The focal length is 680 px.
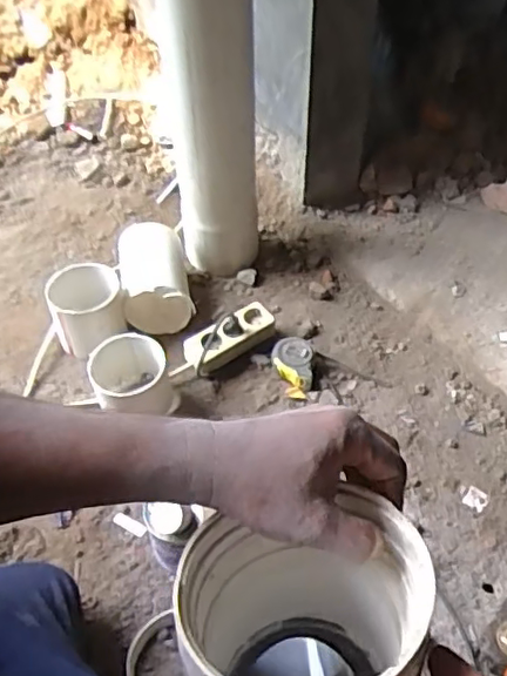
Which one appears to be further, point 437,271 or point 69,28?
point 69,28

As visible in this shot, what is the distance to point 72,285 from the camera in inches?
46.27

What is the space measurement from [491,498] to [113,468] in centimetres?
79.1

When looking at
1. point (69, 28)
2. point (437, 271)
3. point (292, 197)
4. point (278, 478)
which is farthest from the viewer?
point (69, 28)

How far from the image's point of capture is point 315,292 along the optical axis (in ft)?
4.41

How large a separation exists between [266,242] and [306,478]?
1129mm

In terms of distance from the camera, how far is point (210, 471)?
1.212 feet

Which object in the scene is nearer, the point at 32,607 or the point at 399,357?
the point at 32,607

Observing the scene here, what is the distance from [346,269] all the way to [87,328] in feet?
1.68

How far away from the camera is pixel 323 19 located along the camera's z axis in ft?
3.93

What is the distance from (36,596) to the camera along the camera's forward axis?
2.463 feet

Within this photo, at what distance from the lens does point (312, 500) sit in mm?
367

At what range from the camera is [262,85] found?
1.37 m

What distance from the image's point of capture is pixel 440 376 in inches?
46.02

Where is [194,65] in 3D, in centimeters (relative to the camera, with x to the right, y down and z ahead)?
(-9.0, -43.3, 108.2)

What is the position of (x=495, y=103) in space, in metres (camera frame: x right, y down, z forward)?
(0.630, -0.609, 1.682)

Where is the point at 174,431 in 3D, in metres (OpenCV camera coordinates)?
(-0.041, 0.051, 0.381)

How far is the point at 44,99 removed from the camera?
183.7cm

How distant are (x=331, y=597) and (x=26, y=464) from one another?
0.729 ft

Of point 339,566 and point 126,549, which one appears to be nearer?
point 339,566

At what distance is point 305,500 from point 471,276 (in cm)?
100.3

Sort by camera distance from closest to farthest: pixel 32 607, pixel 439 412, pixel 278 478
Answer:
pixel 278 478 → pixel 32 607 → pixel 439 412

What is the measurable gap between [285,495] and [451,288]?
96.4 centimetres
